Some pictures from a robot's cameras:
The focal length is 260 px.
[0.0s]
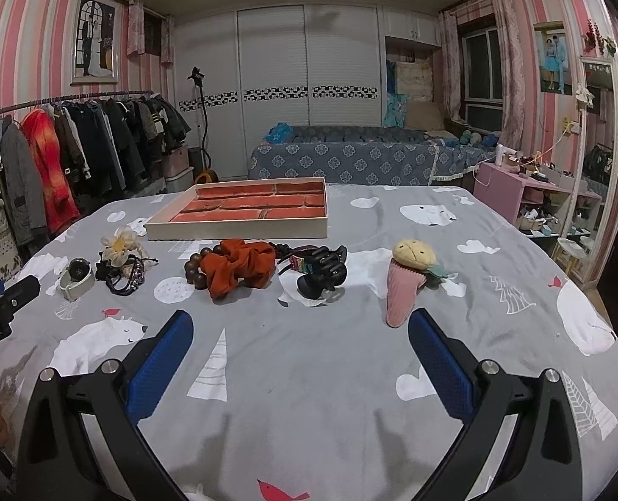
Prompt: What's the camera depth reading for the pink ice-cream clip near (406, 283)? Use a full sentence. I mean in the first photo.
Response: The camera is separated from the pink ice-cream clip near (406, 283) by 0.9 feet.

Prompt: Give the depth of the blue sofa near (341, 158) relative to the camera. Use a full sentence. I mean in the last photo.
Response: The distance from the camera to the blue sofa near (341, 158) is 5.3 feet.

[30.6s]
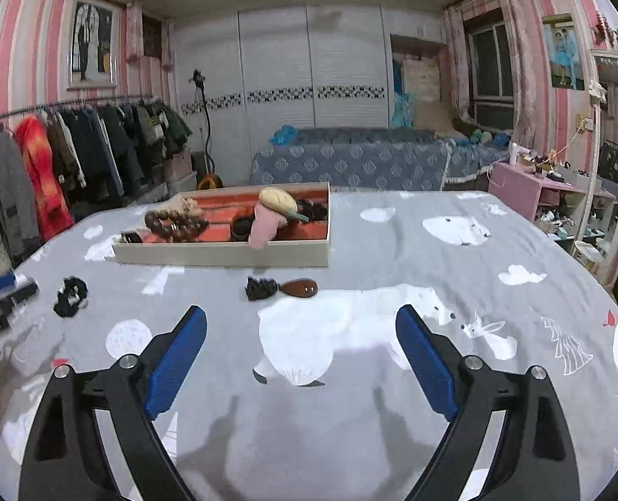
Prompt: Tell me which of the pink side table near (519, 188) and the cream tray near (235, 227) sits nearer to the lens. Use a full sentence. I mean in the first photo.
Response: Of the pink side table near (519, 188) and the cream tray near (235, 227), the one in front from the camera's view is the cream tray.

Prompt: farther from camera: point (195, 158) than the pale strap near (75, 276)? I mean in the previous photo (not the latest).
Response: Yes.

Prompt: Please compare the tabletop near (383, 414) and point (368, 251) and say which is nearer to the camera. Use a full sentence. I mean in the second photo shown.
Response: Looking at the tabletop near (383, 414) and point (368, 251), the camera sits closer to the tabletop near (383, 414).

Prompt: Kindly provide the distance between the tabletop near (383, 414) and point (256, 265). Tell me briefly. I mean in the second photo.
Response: From the tabletop near (383, 414) to point (256, 265) it is 0.7 feet.

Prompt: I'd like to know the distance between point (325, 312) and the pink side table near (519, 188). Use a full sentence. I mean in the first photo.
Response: Going straight from point (325, 312) to the pink side table near (519, 188) covers 5.5 feet.

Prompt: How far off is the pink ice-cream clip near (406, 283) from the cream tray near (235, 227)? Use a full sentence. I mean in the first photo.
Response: Measured point to point, the cream tray near (235, 227) and the pink ice-cream clip near (406, 283) are 0.9 feet apart.

